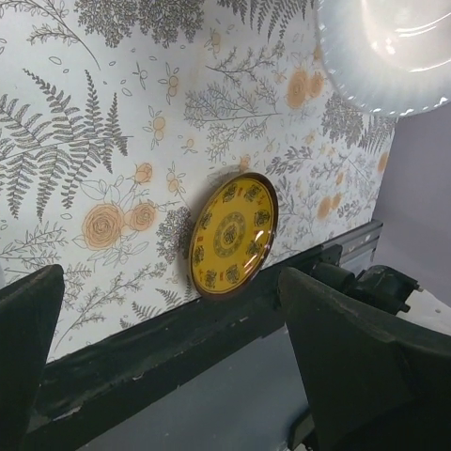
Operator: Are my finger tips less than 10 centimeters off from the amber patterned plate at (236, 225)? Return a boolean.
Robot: False
